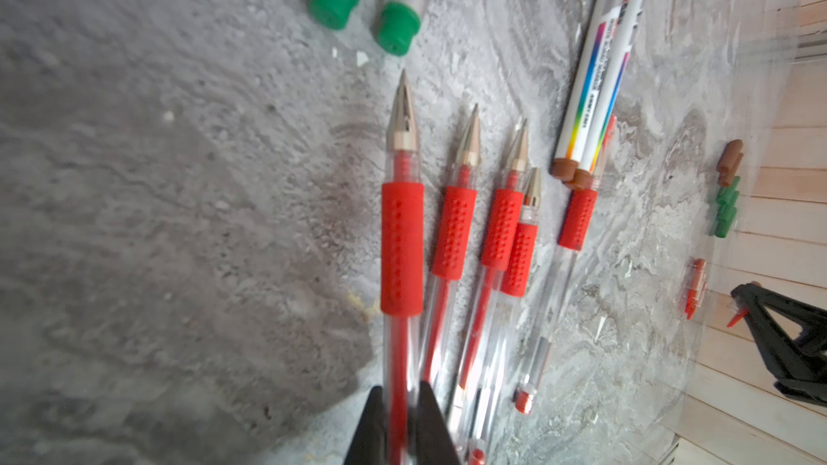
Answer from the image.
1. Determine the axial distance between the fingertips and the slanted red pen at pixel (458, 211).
~1.1 in
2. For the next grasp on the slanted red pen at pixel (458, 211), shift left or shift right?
Right
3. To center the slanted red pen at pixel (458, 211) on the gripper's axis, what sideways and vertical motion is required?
Right 0.7 in / up 1.8 in
